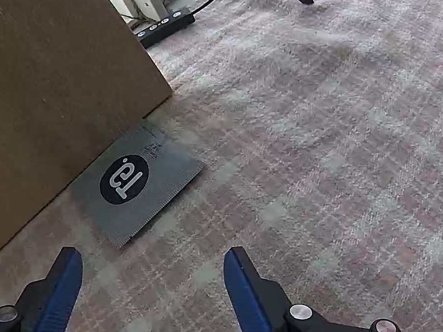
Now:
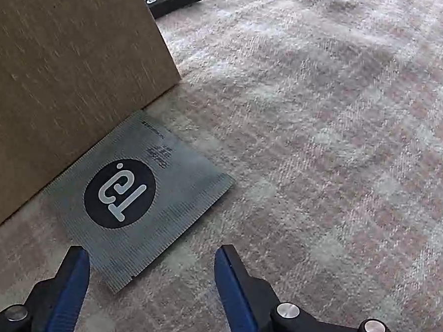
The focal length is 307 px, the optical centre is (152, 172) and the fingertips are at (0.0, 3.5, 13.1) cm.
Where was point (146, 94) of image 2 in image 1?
[145, 106]
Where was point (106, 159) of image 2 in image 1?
[115, 156]
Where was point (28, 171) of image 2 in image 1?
[58, 170]
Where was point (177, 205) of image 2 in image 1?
[162, 185]
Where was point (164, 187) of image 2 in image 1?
[154, 173]
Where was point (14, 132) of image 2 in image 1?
[47, 141]
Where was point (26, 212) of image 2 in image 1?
[59, 200]
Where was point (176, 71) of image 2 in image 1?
[168, 86]
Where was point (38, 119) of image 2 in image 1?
[63, 131]
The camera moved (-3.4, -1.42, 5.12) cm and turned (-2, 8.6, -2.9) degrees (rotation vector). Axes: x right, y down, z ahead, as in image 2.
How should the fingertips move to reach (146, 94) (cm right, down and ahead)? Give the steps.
Match in image 1: (145, 106)
Lens distortion: small
Corrected for the turn = (145, 106) rotated by (2, -8.6, 2.9) degrees = (102, 92)
Disparity in x = 102 − 146 = -44 px
Pixels from centre = 102 − 152 = -50 px
Depth = (focal length × move right − pixels from centre × move ahead) ÷ disparity = (307 × (-3.4) − (-50) × 5.12) ÷ (-44) = (-1043.8 − (-256)) ÷ (-44) = -787.8 ÷ (-44) = 17.9 cm
Right of the camera = (x − centre x) × depth ÷ focal length = (146 − 152) × 17.9 ÷ 307 = -0.3 cm
Down from the camera = (y − centre y) × depth ÷ focal length = (94 − 172) × 17.9 ÷ 307 = -4.5 cm
Offset = (right, down, depth) − fingertips = (-0.3, -4.5, 17.9) − (0.0, 3.5, 13.1) = (-0.3, -8.0, 4.8) cm
Between the fingers? no
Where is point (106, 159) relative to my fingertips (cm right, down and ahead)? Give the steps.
Match in image 1: (115, 156)
Lens distortion: small
Corrected for the turn = (115, 156) rotated by (2, -8.6, 2.9) degrees = (68, 141)
Disparity in x = 68 − 106 = -38 px
Pixels from centre = 68 − 152 = -84 px
Depth = (focal length × move right − pixels from centre × move ahead) ÷ disparity = (307 × (-3.4) − (-84) × 5.12) ÷ (-38) = (-1043.8 − (-430.08)) ÷ (-38) = -613.72 ÷ (-38) = 16.2 cm
Right of the camera = (x − centre x) × depth ÷ focal length = (106 − 152) × 16.2 ÷ 307 = -2.4 cm
Down from the camera = (y − centre y) × depth ÷ focal length = (159 − 172) × 16.2 ÷ 307 = -0.7 cm
Offset = (right, down, depth) − fingertips = (-2.4, -0.7, 16.2) − (0.0, 3.5, 13.1) = (-2.4, -4.2, 3.1) cm
Between the fingers? no
